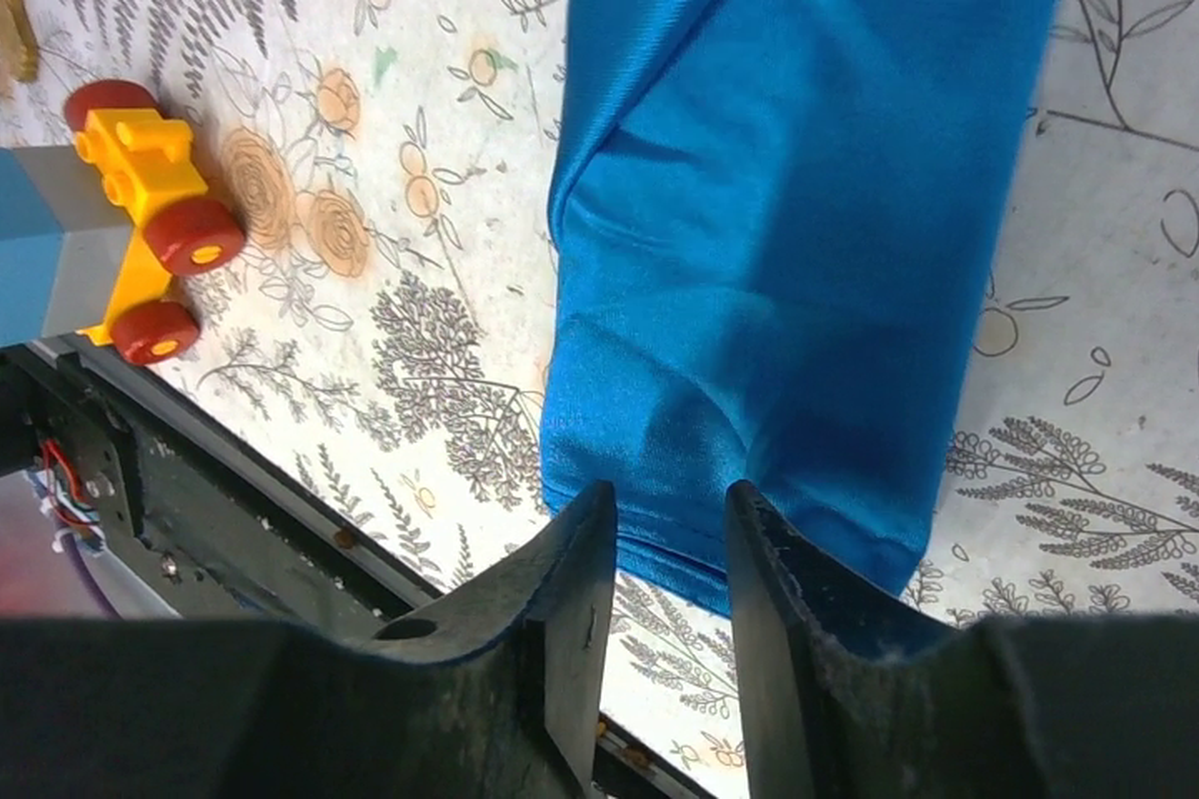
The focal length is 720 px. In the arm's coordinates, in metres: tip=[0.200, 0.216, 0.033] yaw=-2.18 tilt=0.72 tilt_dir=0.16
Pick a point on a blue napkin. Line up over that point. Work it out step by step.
Blue napkin: at (791, 145)
Going straight down, the gripper lands at: (691, 478)
Error right in the image: about 0.014 m
Error up in the image: about 0.069 m
Image right, in the arm's axes = (cos(yaw), sin(yaw)) = (cos(-2.18), sin(-2.18)) = (-0.572, -0.820)
Image up, in the arm's axes = (-sin(yaw), cos(yaw)) = (0.820, -0.572)
Move = error right * image right + error up * image up = 0.014 * (-0.572, -0.820) + 0.069 * (0.820, -0.572) = (0.049, -0.051) m
New position = tip + move = (0.200, 0.216) + (0.049, -0.051) = (0.249, 0.165) m
Distance to move = sqrt(0.049^2 + (-0.051)^2) = 0.071 m
Already lined up (within 0.02 m)? 0.071 >= 0.02, so no
